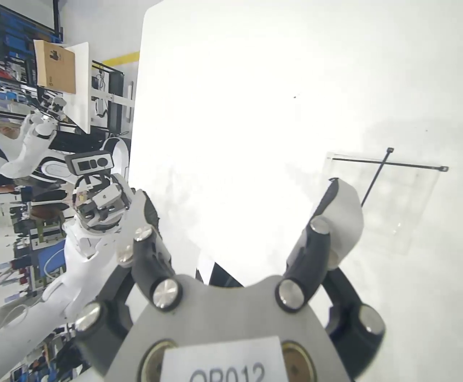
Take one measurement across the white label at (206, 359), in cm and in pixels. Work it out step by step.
Actual size ~ 3.3 cm
Endpoints: (163, 359), (283, 359)
Size in pixels = 283 - 163 = 120 px
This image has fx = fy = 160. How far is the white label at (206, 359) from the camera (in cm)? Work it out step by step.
Depth = focal length * actual size / size in pixels = 160 * 3.3 / 120 = 4.4 cm
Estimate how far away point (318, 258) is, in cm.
6.4
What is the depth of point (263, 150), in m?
0.29
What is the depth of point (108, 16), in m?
2.08
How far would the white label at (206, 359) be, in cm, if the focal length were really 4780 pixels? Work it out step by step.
Depth = focal length * actual size / size in pixels = 4780 * 3.3 / 120 = 131.4 cm
